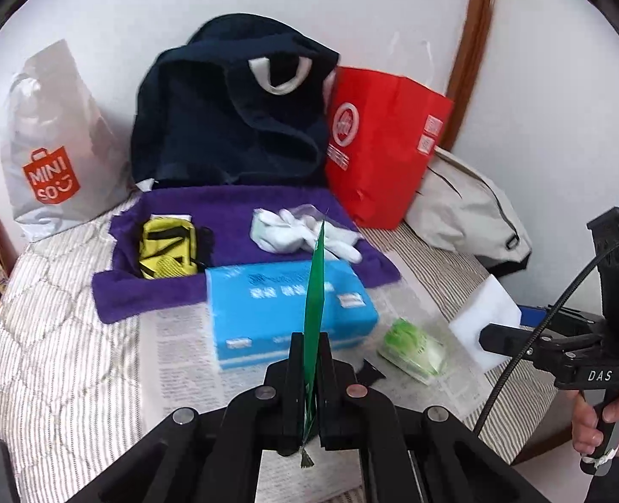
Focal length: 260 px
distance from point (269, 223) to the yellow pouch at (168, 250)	14 cm
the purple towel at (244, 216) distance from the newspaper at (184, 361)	25 cm
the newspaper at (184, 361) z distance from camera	22 cm
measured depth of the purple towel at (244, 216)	41 cm
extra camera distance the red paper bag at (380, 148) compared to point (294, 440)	32 cm
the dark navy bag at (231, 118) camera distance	42 cm
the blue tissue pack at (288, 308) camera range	22 cm
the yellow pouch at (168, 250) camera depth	29 cm
